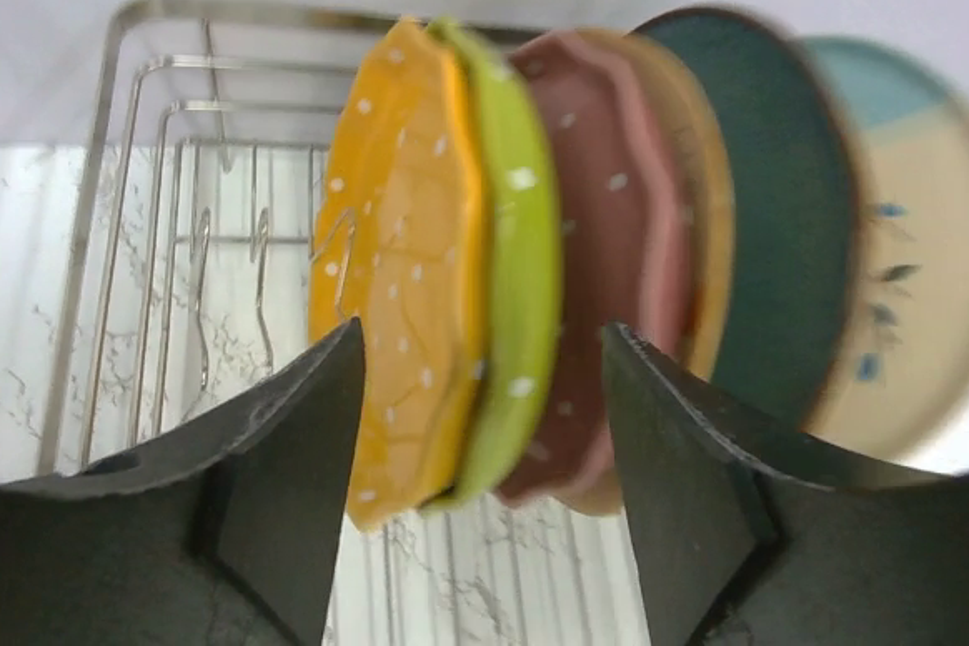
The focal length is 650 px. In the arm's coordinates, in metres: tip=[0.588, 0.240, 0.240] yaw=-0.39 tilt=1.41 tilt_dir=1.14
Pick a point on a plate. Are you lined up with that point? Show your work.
Plate: pixel (944, 263)
Where the gripper would land if lowered straight down: (432, 425)
Gap right in the image ≈ 0.188 m
Gap up in the image ≈ 0.059 m
Image right, in the arm's axes = (cos(yaw), sin(yaw)) = (cos(-0.39), sin(-0.39)) = (0.925, -0.380)
Image up, in the arm's axes = (-sin(yaw), cos(yaw)) = (0.380, 0.925)
Move = gap right × image right + gap up × image up = 0.188 × (0.925, -0.380) + 0.059 × (0.380, 0.925) = (0.196, -0.017) m
Goal = tip + move = (0.588, 0.240) + (0.196, -0.017) = (0.784, 0.223) m
Distance to move = √(0.196² + (-0.017)²) = 0.197 m
Lined up (within 0.02 m)? 0.197 ≥ 0.02, so no
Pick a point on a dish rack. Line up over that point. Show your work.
Dish rack: pixel (222, 92)
Where the gripper would land if lowered straight down: (432, 425)
Gap right in the image ≈ -0.109 m
Gap up in the image ≈ 0.192 m
Image right, in the arm's axes = (cos(yaw), sin(yaw)) = (cos(-0.39), sin(-0.39)) = (0.925, -0.380)
Image up, in the arm's axes = (-sin(yaw), cos(yaw)) = (0.380, 0.925)
Move = gap right × image right + gap up × image up = -0.109 × (0.925, -0.380) + 0.192 × (0.380, 0.925) = (-0.028, 0.219) m
Goal = tip + move = (0.588, 0.240) + (-0.028, 0.219) = (0.560, 0.459) m
Distance to move = √((-0.028)² + 0.219²) = 0.221 m
Lined up to begin with (within 0.02 m)? 0.221 ≥ 0.02, so no
